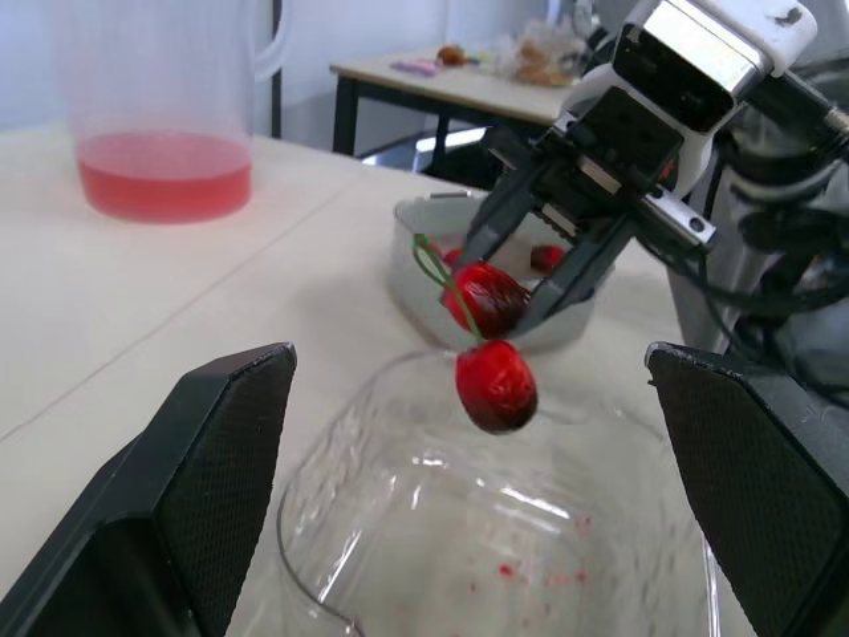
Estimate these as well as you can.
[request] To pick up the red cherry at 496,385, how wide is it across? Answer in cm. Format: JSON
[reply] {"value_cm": 2.2}
